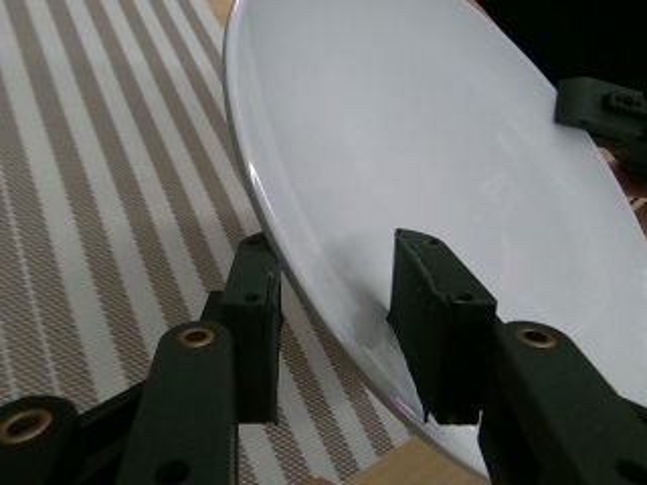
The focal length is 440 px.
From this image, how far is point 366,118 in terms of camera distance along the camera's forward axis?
17.1 centimetres

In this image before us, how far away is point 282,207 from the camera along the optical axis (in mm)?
101

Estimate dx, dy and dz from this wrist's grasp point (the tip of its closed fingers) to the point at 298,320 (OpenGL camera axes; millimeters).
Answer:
(-16, -31, -106)

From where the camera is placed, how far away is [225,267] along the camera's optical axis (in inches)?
8.46

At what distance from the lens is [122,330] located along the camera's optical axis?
17.5 centimetres

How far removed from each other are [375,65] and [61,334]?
0.16 metres

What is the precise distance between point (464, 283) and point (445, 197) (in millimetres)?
99

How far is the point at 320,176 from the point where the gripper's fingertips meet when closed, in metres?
0.04

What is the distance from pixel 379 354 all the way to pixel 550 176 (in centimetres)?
15.4

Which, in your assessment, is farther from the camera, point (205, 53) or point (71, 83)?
point (205, 53)

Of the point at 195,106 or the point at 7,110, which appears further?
the point at 195,106

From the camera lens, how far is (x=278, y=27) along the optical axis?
0.15 metres

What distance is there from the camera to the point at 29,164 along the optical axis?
0.633 ft

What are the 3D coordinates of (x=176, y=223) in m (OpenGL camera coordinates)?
(-0.073, 0.010, -0.215)

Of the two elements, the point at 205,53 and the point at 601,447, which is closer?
the point at 601,447

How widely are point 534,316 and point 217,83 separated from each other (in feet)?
0.76

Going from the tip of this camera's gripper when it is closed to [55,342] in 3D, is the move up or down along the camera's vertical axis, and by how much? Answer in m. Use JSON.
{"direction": "down", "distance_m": 0.031}

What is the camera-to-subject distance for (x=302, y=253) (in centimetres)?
9.9

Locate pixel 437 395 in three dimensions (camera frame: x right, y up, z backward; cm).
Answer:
(2.0, -2.7, -7.9)

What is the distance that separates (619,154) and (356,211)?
0.18m

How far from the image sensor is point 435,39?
0.19 m

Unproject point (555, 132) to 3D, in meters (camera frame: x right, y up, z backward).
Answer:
(0.111, 0.053, -0.217)

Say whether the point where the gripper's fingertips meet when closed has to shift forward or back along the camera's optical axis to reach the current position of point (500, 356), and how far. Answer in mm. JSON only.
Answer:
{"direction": "back", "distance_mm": 45}

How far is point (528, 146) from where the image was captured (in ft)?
0.68

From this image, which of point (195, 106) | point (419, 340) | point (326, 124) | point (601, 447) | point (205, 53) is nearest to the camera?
point (601, 447)

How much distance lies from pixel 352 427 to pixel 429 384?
13.5 centimetres

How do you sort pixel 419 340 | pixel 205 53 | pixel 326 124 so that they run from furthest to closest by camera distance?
1. pixel 205 53
2. pixel 326 124
3. pixel 419 340
